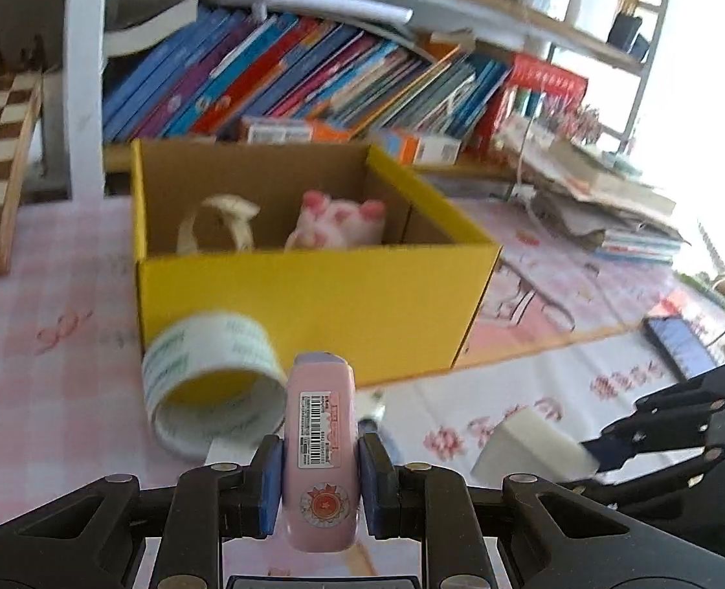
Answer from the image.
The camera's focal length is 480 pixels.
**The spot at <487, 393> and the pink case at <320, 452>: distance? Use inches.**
10.6 inches

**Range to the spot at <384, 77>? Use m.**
0.681 metres

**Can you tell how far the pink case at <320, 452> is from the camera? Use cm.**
13.7 centimetres

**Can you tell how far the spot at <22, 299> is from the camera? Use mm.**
344 millimetres

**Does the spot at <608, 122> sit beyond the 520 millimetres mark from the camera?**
yes

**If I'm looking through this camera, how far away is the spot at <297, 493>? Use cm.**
12.9 centimetres

